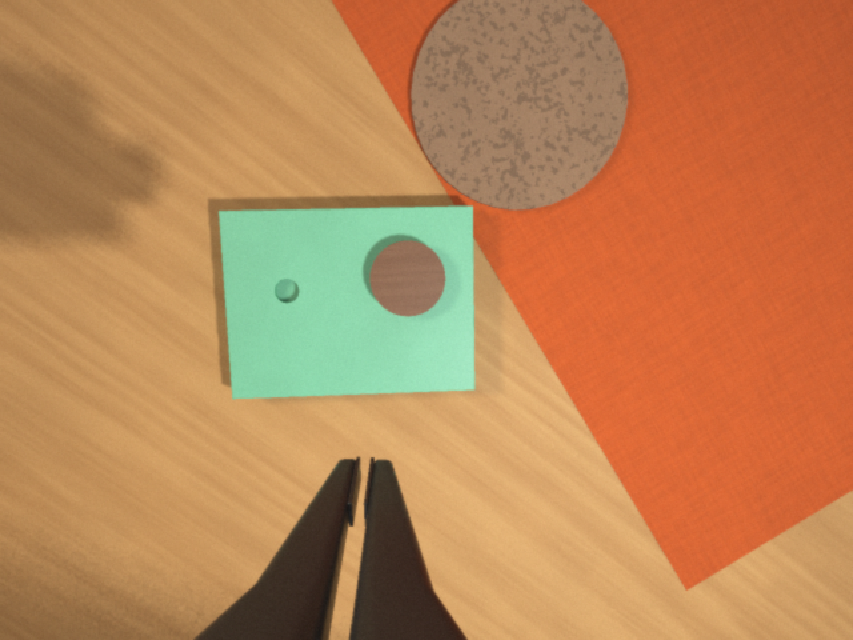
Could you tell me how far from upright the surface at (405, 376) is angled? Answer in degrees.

90 deg

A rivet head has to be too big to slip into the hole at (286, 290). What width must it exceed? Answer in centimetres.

1.1 centimetres

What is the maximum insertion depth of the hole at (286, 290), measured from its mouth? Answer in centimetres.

0.5 centimetres

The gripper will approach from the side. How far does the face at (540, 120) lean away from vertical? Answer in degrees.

90 deg

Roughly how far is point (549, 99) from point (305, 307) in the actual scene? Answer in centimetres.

15.2 centimetres

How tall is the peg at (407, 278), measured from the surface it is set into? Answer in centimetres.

0.7 centimetres

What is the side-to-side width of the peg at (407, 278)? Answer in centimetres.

3.5 centimetres

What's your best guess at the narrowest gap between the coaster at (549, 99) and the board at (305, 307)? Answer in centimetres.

0.4 centimetres

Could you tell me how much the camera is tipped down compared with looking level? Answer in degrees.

81 deg

